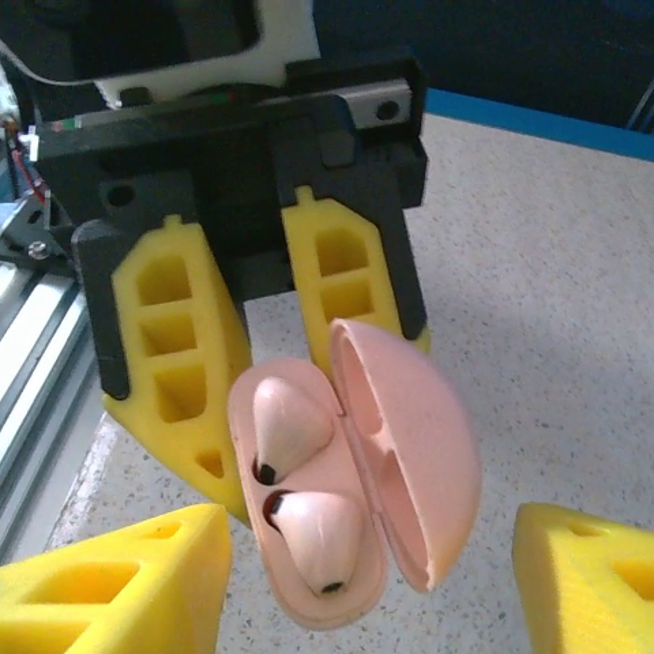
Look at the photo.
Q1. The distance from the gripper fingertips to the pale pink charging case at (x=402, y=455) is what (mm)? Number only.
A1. 24

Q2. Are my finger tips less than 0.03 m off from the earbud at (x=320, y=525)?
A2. yes

